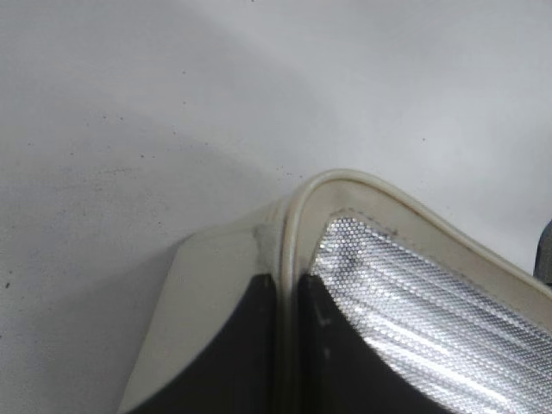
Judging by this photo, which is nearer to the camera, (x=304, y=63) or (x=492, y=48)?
(x=304, y=63)

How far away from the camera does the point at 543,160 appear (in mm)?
376

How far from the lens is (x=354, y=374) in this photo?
0.237 ft

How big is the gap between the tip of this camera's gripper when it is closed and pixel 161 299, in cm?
13.4

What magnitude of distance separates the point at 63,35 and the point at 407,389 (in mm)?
261

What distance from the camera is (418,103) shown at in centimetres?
33.8

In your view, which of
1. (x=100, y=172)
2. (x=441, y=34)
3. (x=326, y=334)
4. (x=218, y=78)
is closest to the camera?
(x=326, y=334)

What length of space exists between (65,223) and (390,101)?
0.787ft

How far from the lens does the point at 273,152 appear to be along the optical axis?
0.932ft

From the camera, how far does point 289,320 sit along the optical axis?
108mm

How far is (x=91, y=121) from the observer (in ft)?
0.805

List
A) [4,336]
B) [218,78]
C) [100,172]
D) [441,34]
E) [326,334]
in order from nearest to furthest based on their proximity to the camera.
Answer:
[326,334], [4,336], [100,172], [218,78], [441,34]

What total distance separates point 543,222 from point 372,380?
359 millimetres

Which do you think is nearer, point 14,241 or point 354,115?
point 14,241

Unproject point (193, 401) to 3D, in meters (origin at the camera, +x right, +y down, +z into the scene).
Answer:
(-0.012, 0.031, 0.064)

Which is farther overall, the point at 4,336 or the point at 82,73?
the point at 82,73

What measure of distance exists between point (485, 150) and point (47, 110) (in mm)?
321

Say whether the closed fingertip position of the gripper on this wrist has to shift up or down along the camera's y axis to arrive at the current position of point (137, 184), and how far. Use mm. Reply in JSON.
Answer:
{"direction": "up", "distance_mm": 40}

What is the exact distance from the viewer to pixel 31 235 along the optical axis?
223 mm

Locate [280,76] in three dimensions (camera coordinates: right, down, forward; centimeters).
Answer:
(0.3, -8.1, 29.7)

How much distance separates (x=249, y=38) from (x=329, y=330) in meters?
0.249

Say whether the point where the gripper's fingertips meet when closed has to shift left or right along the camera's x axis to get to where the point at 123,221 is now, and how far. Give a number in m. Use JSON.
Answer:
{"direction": "left", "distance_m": 0.089}

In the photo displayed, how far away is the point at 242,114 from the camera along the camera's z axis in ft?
0.922

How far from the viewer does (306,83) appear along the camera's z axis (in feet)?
0.998

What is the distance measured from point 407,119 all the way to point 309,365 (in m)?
0.276

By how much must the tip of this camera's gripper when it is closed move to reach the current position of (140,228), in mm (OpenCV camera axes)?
(-81, -15, 124)

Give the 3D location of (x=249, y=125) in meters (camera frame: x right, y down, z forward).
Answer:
(-0.018, -0.045, 0.281)
